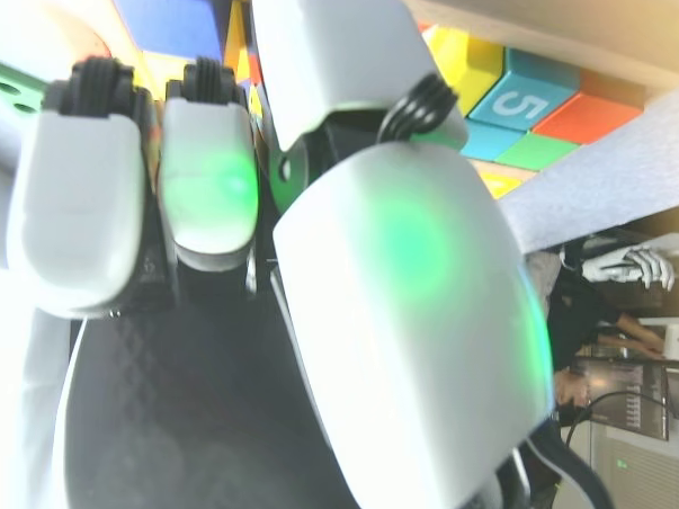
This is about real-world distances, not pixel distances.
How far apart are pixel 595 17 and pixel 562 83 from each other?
0.023 m

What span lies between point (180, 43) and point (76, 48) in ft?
0.152

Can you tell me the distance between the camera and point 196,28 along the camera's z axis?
124 mm

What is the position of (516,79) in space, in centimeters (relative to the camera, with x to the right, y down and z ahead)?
(6.6, -6.6, 13.4)

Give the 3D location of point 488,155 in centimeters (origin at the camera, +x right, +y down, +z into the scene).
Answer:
(8.1, -5.3, 19.5)

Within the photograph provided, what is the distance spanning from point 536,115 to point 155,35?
0.153 m

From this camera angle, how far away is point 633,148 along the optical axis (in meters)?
0.233

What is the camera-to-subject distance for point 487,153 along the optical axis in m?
0.194

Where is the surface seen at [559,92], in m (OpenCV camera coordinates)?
(0.086, -0.063, 0.138)

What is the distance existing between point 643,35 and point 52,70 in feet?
0.985

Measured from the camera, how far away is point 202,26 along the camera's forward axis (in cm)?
12.3

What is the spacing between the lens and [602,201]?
32.3 centimetres

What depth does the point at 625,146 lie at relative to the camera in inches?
9.17

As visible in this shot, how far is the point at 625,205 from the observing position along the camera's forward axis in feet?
1.070

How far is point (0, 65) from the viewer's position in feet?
0.687

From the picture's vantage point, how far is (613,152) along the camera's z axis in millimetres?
242

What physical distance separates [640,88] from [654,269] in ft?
3.741
